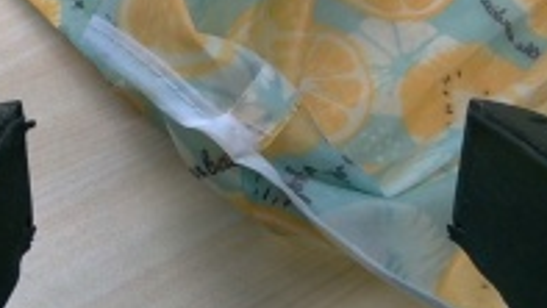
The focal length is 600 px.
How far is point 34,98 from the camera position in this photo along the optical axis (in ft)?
0.605

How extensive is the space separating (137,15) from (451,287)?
94 mm

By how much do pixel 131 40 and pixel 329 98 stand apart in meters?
0.077

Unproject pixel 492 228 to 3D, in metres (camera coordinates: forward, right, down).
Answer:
(0.096, 0.032, 0.011)

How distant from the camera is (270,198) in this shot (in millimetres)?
133

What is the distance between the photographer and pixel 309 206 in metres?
0.129

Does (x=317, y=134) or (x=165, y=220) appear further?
(x=165, y=220)

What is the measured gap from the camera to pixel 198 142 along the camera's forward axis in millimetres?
129

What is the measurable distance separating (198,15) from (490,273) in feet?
0.261

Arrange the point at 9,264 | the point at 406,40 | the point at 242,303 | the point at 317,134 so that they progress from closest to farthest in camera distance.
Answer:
the point at 9,264 → the point at 317,134 → the point at 242,303 → the point at 406,40

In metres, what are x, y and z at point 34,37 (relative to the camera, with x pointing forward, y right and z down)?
(0.192, -0.080, -0.039)

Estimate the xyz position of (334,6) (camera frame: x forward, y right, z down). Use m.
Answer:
(0.201, 0.020, -0.049)

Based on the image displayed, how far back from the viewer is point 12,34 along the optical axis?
0.191 metres

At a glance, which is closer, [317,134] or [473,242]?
[473,242]

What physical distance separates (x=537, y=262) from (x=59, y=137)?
140 mm

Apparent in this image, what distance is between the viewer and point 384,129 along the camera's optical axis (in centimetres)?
19.0

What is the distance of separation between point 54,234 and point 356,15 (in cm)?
11.8

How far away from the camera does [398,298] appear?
172 millimetres

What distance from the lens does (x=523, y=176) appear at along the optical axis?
8.8 cm

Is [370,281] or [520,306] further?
[370,281]

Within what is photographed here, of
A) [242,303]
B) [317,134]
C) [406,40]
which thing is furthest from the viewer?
[406,40]

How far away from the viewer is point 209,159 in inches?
5.21

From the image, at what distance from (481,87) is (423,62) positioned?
0.063 feet
